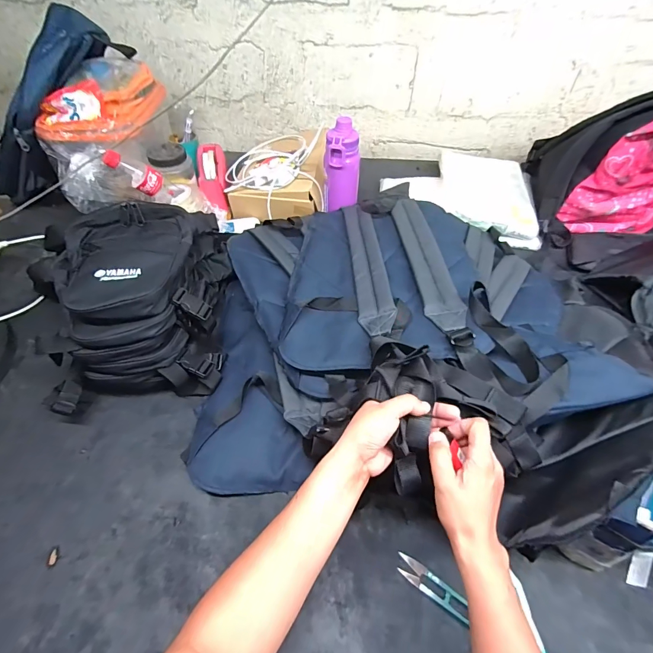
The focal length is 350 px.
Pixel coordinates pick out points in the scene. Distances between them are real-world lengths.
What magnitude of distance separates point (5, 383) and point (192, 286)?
1.133 ft

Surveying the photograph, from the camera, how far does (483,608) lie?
0.306 m

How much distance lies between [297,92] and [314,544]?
1117mm

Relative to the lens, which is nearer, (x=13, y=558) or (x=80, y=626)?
(x=80, y=626)

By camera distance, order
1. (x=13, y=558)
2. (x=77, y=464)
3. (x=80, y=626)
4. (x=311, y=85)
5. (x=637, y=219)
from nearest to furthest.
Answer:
(x=80, y=626) → (x=13, y=558) → (x=77, y=464) → (x=637, y=219) → (x=311, y=85)

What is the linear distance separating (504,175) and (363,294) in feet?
1.958

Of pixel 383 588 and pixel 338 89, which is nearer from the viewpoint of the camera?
pixel 383 588

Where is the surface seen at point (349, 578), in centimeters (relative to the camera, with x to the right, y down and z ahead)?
(2.8, 30.1, 42.0)

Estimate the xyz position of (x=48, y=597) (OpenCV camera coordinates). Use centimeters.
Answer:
(-32.0, 31.2, 40.5)

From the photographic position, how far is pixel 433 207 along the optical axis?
0.719 m

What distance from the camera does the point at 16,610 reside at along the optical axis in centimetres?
39.7

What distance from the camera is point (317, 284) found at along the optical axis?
59.8 centimetres

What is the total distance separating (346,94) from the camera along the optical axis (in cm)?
100.7

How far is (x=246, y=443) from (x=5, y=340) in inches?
19.20

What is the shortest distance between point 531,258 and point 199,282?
70.5 centimetres

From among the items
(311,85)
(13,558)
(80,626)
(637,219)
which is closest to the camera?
(80,626)

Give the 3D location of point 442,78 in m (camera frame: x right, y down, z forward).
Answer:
(0.312, -0.669, 0.949)

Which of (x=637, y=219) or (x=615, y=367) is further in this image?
(x=637, y=219)

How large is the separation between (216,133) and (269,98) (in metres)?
0.220

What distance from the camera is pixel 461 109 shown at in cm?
99.5

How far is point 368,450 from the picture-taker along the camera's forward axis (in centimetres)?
34.8

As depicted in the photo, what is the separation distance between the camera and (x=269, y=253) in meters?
0.691

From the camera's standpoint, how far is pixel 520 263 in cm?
68.9
